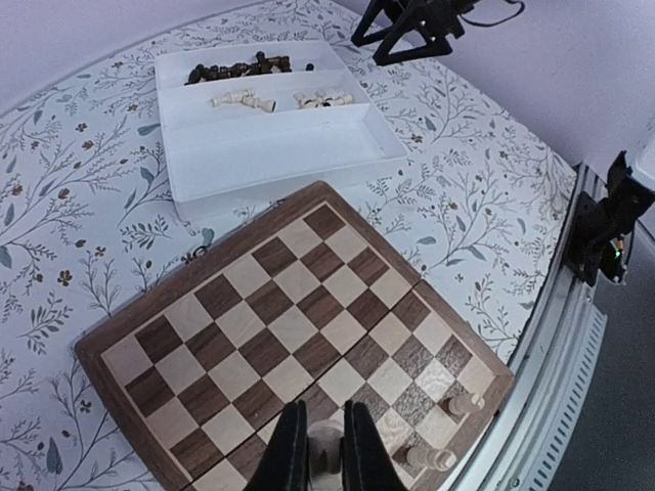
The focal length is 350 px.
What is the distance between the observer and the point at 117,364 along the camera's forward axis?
0.229 m

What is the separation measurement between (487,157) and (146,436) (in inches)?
21.53

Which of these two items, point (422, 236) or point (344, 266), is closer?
point (344, 266)

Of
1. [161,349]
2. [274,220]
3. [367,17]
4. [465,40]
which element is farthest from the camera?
[465,40]

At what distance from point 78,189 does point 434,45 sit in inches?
16.14

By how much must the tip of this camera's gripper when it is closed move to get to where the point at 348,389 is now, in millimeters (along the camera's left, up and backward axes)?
(-19, -66, -166)

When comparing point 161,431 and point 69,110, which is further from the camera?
point 69,110

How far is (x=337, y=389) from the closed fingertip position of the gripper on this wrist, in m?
0.177

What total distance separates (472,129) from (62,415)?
0.642m

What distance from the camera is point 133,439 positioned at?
204 mm

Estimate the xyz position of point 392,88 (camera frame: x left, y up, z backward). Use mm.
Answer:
(-109, 244, -518)

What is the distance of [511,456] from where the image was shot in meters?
0.272

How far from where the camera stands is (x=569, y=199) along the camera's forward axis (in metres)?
0.494

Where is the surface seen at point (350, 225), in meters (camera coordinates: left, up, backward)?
(-0.025, 0.015, -0.337)

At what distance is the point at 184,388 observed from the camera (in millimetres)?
234

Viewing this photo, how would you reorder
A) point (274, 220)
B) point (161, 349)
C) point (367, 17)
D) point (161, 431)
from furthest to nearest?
point (367, 17)
point (274, 220)
point (161, 349)
point (161, 431)

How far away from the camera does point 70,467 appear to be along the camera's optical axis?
19.4 cm

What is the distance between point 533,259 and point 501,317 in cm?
11.2

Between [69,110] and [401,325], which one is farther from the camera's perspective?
[69,110]

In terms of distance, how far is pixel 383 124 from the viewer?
1.367 ft

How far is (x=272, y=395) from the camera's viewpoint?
0.246 metres

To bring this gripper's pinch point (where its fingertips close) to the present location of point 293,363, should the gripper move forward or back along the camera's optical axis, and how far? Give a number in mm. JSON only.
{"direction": "forward", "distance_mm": 168}

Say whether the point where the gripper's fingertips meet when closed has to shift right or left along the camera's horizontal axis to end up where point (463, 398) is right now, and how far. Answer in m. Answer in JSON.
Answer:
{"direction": "right", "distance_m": 0.114}

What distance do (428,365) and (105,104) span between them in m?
0.497

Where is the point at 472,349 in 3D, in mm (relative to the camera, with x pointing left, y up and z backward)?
(-139, -102, -298)

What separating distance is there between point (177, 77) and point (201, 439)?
45.2 centimetres

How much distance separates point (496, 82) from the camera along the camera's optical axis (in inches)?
23.45
